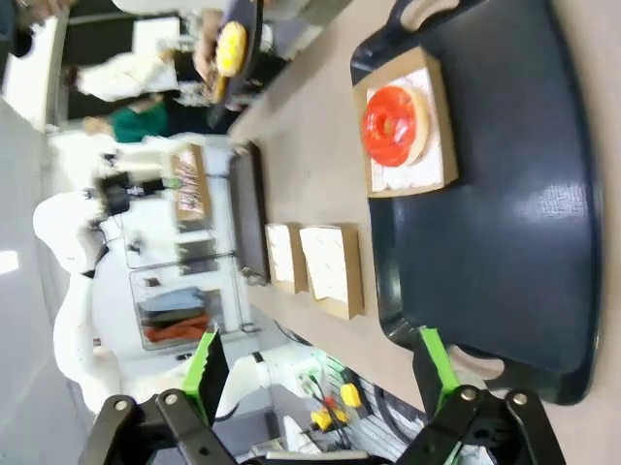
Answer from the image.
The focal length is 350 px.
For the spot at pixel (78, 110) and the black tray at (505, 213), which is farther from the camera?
The spot at pixel (78, 110) sits farther back.
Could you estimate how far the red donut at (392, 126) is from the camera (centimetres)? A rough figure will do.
That's 35cm.
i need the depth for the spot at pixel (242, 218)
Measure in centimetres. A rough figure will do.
That's 104cm.
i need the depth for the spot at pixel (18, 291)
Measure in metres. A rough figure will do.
I'd estimate 2.29m.
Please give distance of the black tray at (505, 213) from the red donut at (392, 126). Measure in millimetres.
148mm or so.
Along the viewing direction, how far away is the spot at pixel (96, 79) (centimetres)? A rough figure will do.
Around 180cm.
